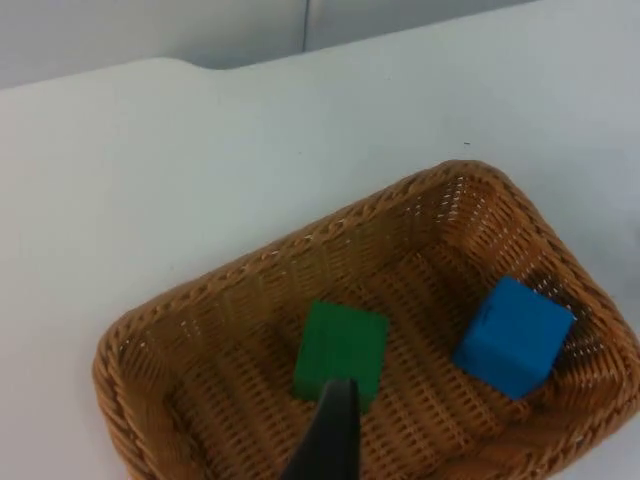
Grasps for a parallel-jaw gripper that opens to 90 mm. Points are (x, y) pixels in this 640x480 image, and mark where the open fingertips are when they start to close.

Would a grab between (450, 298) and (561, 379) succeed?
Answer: Yes

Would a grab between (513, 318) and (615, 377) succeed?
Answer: No

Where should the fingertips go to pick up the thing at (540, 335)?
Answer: [[455, 310], [555, 369]]

